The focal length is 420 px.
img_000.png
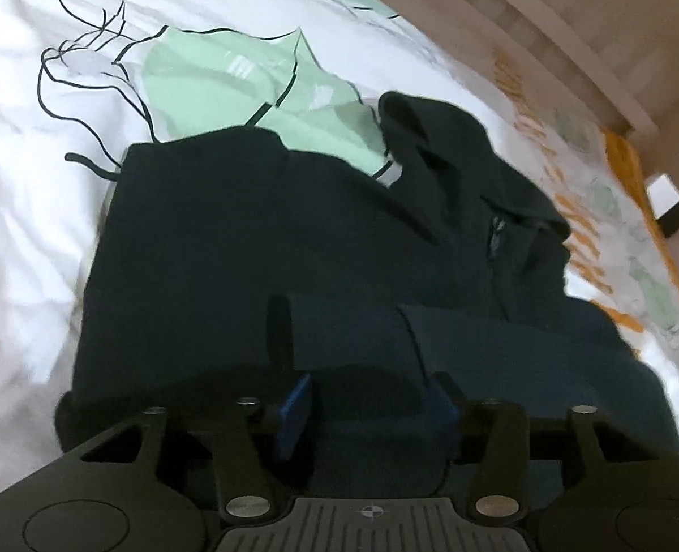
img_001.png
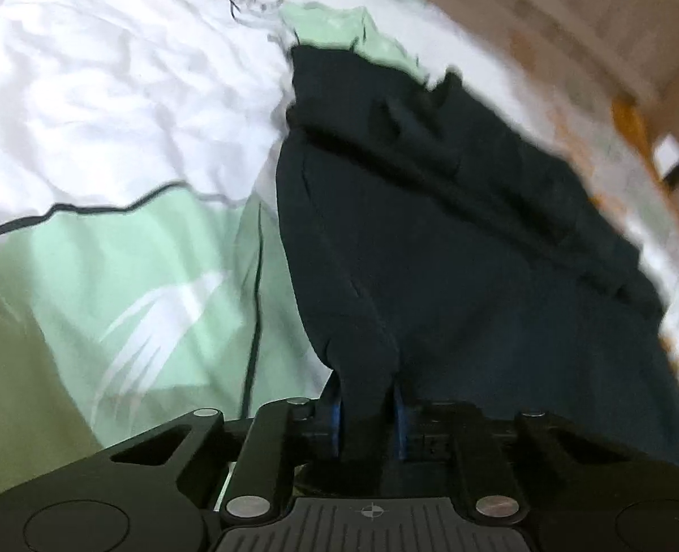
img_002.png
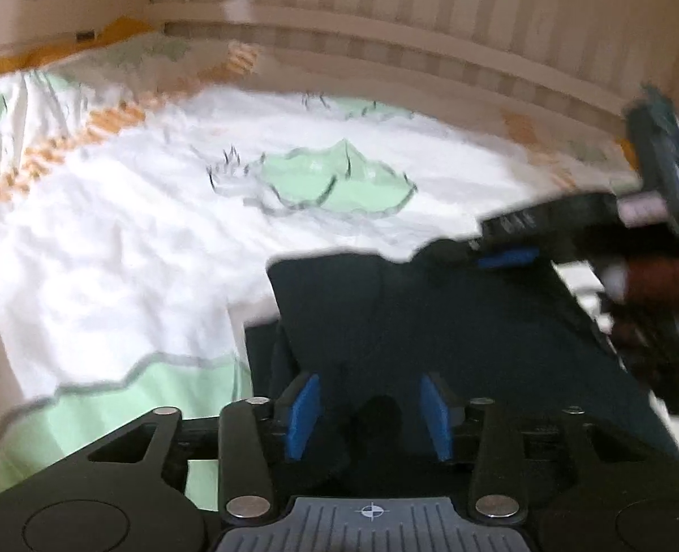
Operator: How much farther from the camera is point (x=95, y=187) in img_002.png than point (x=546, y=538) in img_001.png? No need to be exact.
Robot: 0.36 m
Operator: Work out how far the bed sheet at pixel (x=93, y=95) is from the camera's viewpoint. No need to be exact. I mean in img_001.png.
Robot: 0.20 m
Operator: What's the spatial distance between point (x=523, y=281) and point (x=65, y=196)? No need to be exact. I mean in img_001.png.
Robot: 0.27 m
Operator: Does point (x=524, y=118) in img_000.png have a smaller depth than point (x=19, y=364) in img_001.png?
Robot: nope
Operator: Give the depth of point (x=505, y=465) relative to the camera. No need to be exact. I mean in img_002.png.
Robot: 0.07 m
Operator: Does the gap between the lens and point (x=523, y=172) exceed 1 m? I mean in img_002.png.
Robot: nope
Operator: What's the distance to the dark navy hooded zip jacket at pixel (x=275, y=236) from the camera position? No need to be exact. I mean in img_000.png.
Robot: 0.19 m
